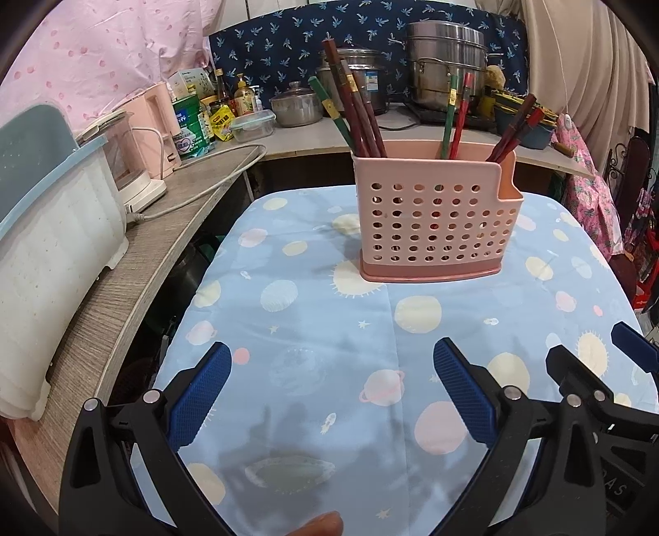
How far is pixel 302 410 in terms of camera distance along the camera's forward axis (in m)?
0.196

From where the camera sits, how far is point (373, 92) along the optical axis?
701mm

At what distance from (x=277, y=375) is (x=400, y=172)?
0.703 feet

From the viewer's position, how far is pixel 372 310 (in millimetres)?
262

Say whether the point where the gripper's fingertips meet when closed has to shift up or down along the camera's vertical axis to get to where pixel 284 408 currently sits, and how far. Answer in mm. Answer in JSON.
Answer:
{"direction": "down", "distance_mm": 90}

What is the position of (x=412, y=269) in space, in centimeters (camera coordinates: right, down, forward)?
(9.1, 0.1, 27.4)

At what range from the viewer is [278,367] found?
22.8cm

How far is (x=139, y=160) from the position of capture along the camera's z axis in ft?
1.365

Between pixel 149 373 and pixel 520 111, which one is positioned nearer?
pixel 520 111

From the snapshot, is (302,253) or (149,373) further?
(149,373)

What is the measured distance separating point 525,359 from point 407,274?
6.56 inches

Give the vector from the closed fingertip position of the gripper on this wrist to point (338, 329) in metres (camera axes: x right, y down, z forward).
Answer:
(0.008, 0.028, 0.121)

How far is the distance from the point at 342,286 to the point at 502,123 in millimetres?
782

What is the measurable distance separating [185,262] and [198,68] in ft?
3.136

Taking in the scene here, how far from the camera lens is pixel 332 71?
145 millimetres

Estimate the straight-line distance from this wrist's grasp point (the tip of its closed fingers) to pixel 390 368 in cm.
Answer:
11.5

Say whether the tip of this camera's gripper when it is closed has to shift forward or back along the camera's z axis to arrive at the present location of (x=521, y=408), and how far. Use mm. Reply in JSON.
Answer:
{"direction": "back", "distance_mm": 80}

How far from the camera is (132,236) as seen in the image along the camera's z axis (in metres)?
0.330

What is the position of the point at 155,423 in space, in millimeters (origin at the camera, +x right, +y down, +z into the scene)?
(-48, 43, 47)

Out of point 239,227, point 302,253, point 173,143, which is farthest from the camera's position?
point 173,143

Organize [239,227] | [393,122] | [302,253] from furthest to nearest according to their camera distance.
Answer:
[393,122] → [239,227] → [302,253]

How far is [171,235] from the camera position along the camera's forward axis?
1.007ft

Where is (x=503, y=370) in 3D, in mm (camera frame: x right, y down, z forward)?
(166, 99, 187)

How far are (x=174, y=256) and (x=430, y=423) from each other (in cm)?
34.5

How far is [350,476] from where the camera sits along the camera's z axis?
0.490ft

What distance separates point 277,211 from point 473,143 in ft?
1.076

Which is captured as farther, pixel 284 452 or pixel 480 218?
pixel 480 218
